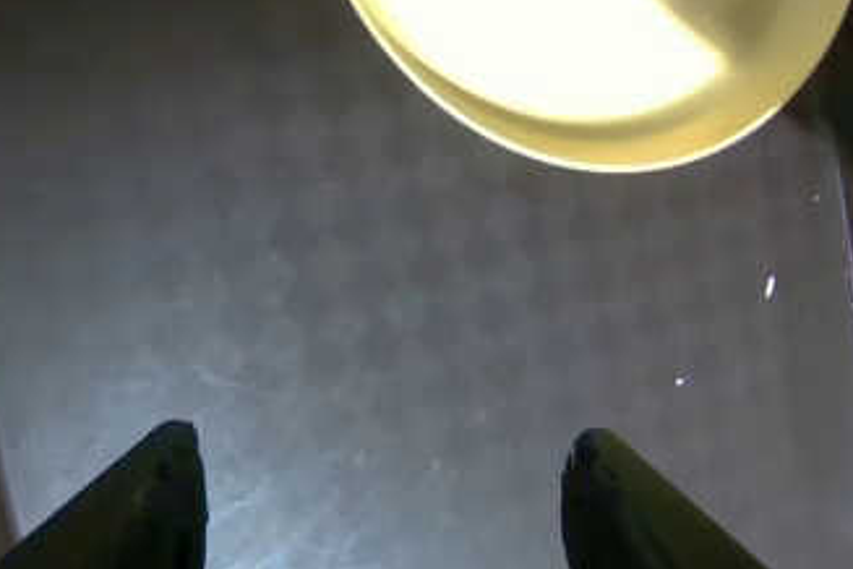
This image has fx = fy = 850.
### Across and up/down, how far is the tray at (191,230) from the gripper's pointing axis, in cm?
5.0 centimetres left and 3.8 centimetres down.

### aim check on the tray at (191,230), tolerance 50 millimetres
No.

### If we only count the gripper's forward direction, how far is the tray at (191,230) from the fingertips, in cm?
Roughly 11.8 centimetres.

